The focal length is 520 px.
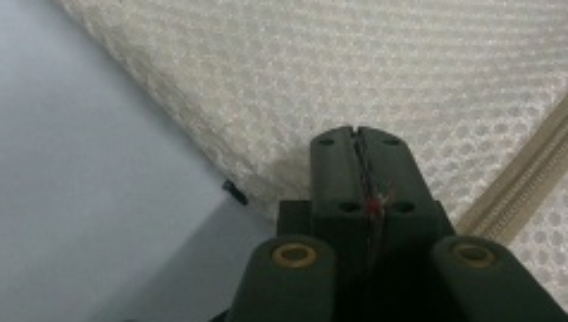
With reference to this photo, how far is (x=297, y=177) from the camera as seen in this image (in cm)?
9.6

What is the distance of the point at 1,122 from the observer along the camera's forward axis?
0.100 meters

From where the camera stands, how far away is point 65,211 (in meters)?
0.098

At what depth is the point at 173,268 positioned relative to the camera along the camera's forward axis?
9.8cm

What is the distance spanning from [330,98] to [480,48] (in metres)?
0.041

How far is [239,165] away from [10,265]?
0.147ft

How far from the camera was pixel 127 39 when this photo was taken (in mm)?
108

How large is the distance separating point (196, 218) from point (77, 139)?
1.10 inches

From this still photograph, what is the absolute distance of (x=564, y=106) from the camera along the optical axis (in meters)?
0.119

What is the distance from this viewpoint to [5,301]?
0.091m

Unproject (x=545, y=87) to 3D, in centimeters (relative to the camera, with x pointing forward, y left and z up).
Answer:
(11.8, -6.1, 1.7)

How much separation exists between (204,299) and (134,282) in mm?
13

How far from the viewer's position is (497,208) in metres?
0.101

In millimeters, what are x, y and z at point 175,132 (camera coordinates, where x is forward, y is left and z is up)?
(105, 22, 6)

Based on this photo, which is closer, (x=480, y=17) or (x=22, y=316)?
(x=22, y=316)

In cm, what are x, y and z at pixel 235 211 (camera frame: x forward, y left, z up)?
(10.3, 1.0, -1.0)

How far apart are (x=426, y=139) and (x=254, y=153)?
37 millimetres

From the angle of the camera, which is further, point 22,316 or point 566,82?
point 566,82

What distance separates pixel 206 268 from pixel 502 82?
7.9 cm

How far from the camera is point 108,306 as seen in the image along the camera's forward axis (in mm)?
94
